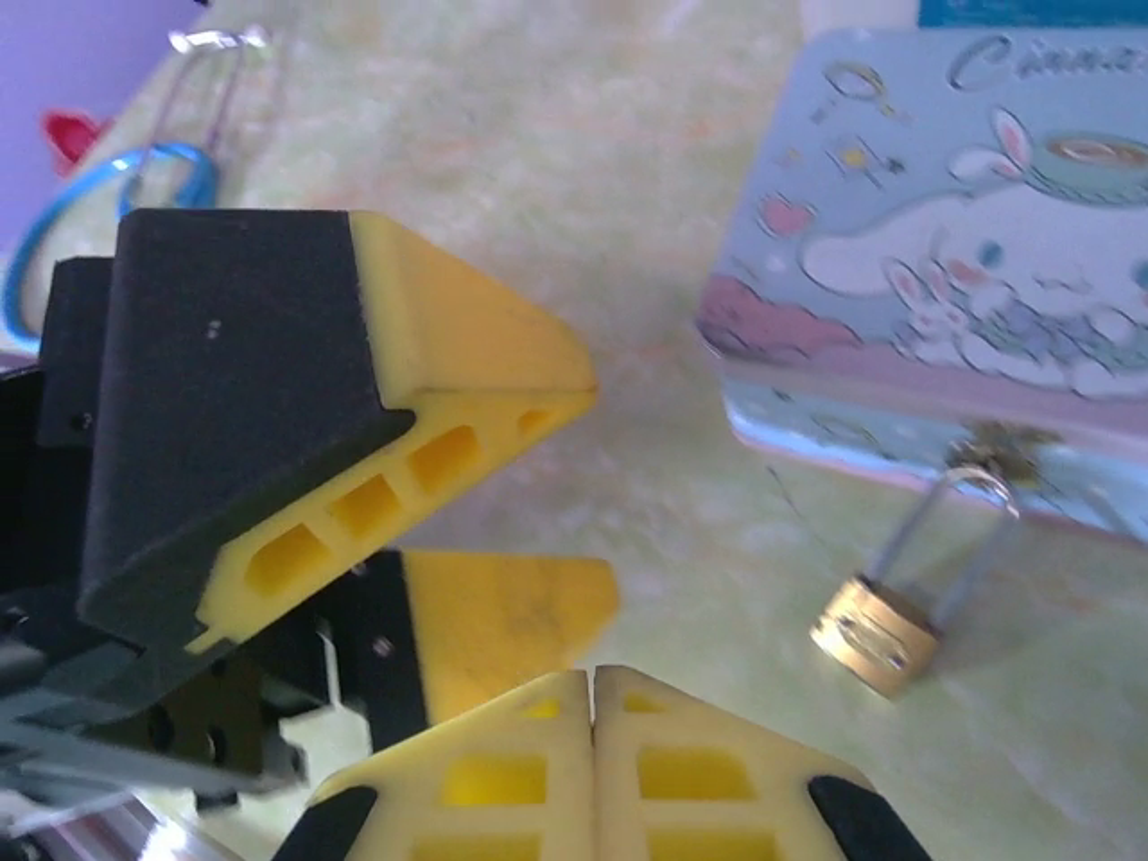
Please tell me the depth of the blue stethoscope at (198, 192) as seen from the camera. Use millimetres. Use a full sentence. The distance from the camera to the blue stethoscope at (198, 192) is 422 millimetres.
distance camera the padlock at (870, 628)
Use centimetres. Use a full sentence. Seen from the camera, the padlock at (870, 628) lies at a depth of 20.9 centimetres.
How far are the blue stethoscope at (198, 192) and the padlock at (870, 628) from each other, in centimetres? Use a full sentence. The blue stethoscope at (198, 192) and the padlock at (870, 628) sit about 43.5 centimetres from each other.
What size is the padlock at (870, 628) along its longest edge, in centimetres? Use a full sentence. Physically, the padlock at (870, 628) is about 7.2 centimetres in length.
